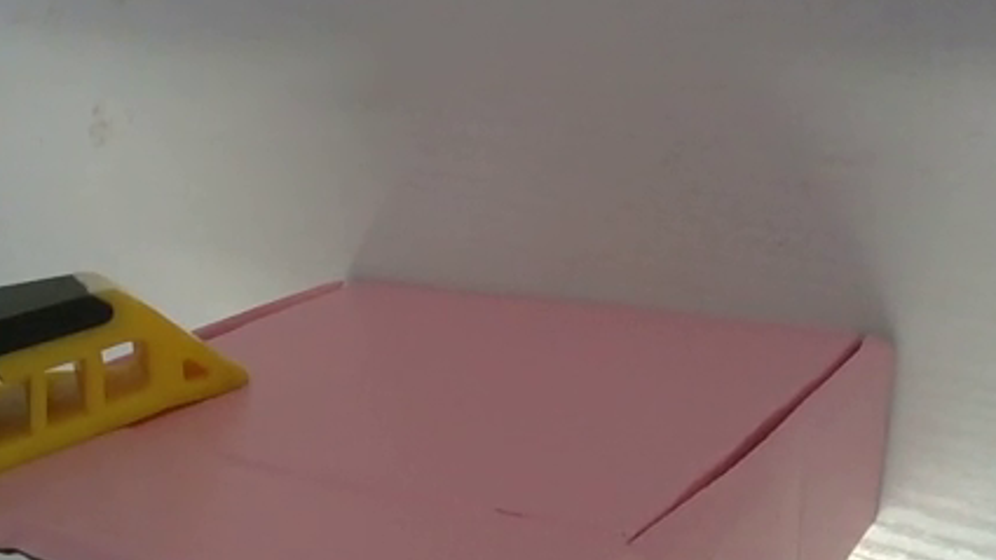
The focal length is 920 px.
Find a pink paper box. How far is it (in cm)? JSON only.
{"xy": [437, 465], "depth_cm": 12.9}
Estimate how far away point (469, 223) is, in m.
0.236
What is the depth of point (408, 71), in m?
0.238
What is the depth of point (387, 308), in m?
0.229
